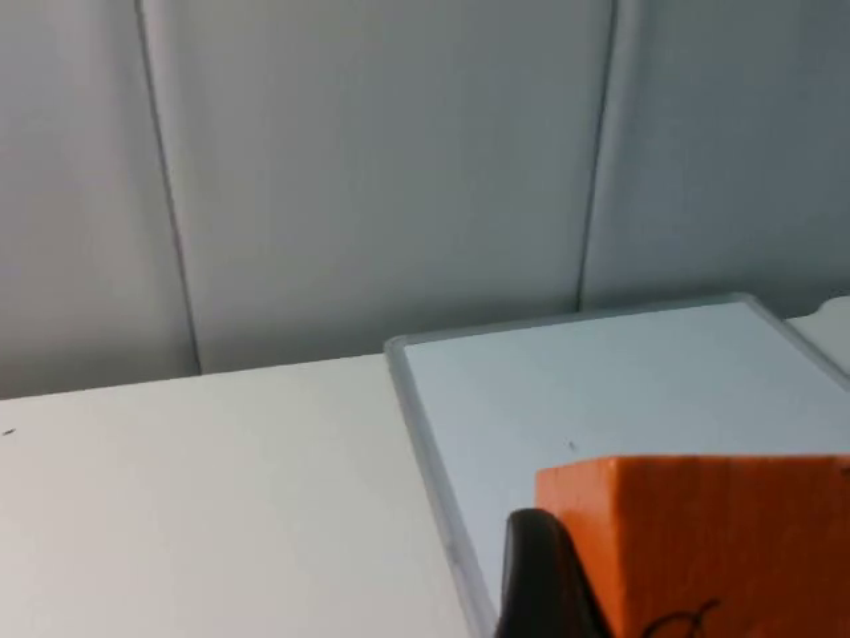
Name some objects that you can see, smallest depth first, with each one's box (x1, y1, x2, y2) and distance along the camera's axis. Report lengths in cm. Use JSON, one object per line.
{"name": "whiteboard", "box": [0, 356, 469, 638], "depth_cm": 63.4}
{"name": "whiteboard", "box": [386, 295, 850, 635], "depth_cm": 71.3}

